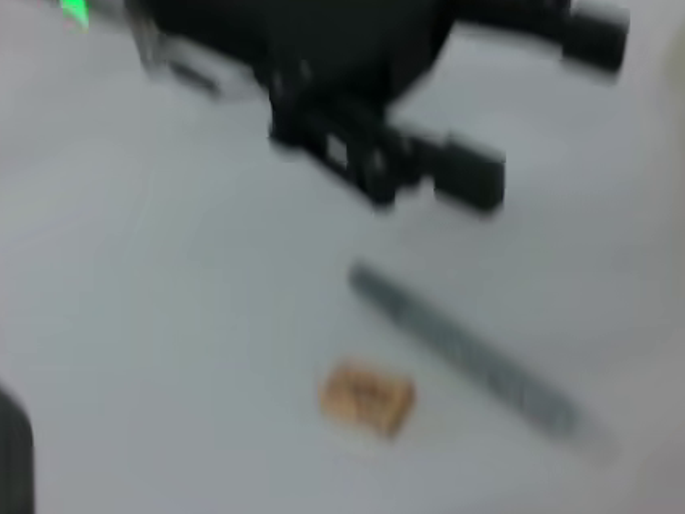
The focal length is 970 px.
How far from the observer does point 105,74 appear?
547 mm

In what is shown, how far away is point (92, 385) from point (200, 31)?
17.0 centimetres

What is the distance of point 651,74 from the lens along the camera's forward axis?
0.432m

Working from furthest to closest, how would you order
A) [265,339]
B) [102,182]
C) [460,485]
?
[102,182]
[265,339]
[460,485]

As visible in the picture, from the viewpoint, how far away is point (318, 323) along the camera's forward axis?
39.4 centimetres

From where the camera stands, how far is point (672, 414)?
32.9 cm

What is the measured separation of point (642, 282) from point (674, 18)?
0.495 ft

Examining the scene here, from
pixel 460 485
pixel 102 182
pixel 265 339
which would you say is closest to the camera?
pixel 460 485

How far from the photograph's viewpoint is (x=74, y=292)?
0.444m

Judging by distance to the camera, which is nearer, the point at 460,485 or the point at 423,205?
the point at 460,485

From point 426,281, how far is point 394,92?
12.1 cm

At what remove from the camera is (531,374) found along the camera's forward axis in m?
0.350

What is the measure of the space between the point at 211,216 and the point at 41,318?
0.089 metres

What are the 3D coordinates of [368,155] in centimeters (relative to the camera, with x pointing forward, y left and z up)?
(26.7, -0.7, 2.8)

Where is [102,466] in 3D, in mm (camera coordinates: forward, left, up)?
(378, 93, -81)

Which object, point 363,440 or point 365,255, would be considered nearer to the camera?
point 363,440

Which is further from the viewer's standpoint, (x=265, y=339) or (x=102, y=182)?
(x=102, y=182)

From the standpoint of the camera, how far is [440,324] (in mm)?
366

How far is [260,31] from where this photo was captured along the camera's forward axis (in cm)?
28.8

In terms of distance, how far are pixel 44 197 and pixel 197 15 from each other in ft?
0.731

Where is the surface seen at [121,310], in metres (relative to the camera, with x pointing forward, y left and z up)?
(0.428, 0.097, -0.023)

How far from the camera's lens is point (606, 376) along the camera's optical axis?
0.345m

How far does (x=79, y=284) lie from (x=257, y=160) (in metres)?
0.101
